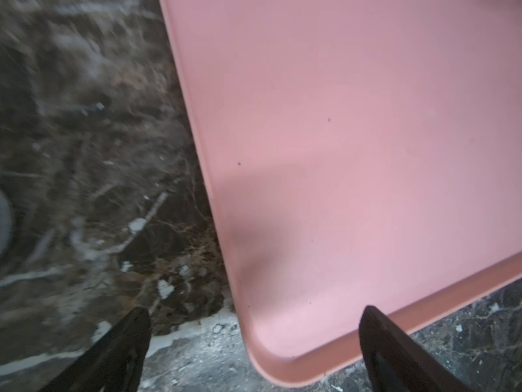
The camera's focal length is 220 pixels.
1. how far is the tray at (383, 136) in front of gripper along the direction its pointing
Approximately 0.105 m.
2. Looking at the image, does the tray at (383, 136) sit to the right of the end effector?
yes
